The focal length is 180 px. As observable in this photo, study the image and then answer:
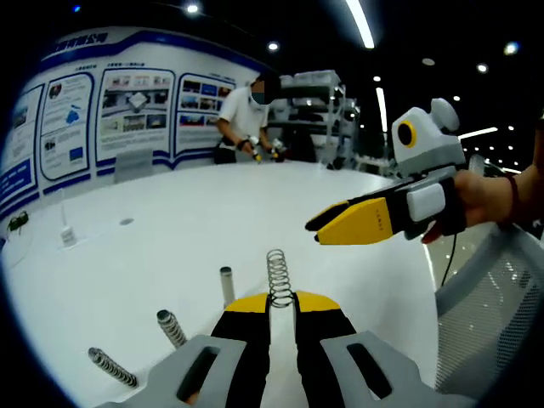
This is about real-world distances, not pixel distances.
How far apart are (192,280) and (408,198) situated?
25.1cm

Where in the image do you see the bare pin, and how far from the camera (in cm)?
(228, 285), 15.7 cm

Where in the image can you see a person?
(242,118)

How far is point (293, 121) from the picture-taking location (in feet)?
7.396

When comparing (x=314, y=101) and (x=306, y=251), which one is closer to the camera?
(x=306, y=251)

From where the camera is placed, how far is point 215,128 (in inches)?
90.85

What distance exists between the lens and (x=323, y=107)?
3.368m

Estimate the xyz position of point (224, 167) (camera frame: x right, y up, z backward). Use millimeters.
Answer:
(-344, 273, -1136)

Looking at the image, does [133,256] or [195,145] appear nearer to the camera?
[133,256]

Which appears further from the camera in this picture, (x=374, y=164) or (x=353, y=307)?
(x=374, y=164)

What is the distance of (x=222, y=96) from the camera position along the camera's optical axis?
217.6 centimetres

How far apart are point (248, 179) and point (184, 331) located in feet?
2.303

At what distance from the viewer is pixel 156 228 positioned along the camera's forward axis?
0.320m

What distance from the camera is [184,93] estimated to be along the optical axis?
170.9 centimetres

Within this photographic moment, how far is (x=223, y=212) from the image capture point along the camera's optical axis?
426mm

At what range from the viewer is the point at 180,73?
1525 mm

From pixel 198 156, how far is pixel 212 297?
2.419m

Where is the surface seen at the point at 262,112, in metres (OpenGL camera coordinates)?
(-0.131, 0.853, -1.445)

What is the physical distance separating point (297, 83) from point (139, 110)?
205.6cm
